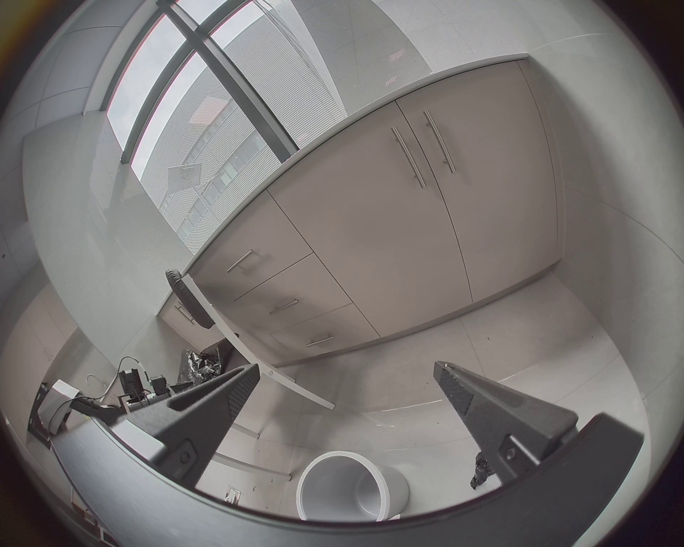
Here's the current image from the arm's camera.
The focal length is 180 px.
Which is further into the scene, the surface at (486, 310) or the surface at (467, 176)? surface at (486, 310)
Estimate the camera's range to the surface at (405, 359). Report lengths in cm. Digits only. 68.9
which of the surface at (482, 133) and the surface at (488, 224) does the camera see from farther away surface at (488, 224)
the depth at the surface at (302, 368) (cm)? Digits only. 97.1
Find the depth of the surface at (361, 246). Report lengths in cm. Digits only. 50.3
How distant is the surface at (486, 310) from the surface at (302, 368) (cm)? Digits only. 96.5
